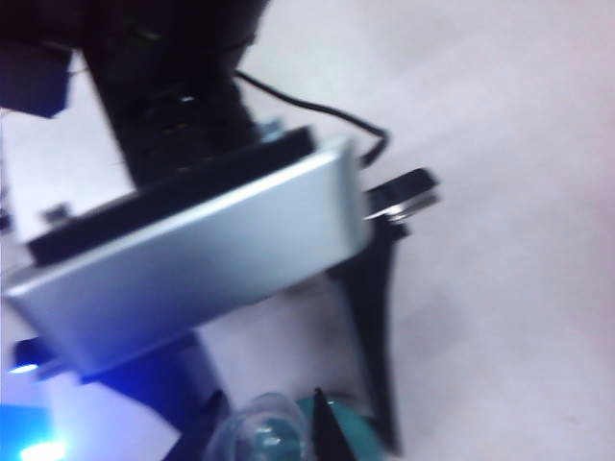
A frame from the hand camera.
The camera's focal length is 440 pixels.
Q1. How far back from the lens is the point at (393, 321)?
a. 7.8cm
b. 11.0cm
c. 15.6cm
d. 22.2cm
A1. d.

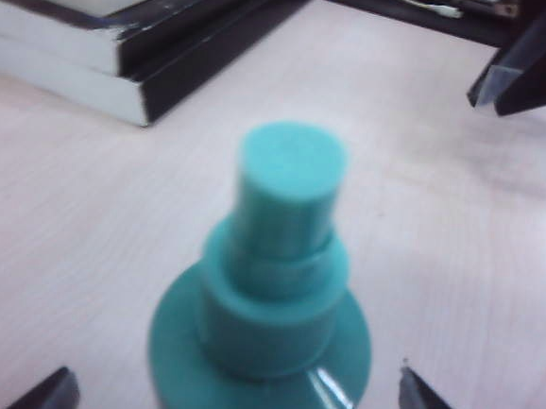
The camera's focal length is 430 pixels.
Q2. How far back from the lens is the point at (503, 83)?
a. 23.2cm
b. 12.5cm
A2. a.

